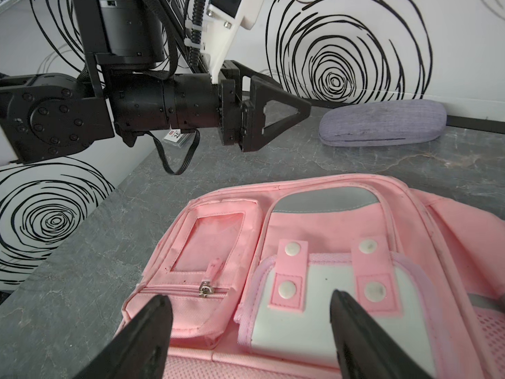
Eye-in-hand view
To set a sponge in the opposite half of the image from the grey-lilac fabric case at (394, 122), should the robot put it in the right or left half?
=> left
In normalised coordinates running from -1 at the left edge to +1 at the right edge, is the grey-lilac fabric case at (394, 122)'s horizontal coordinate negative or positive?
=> positive
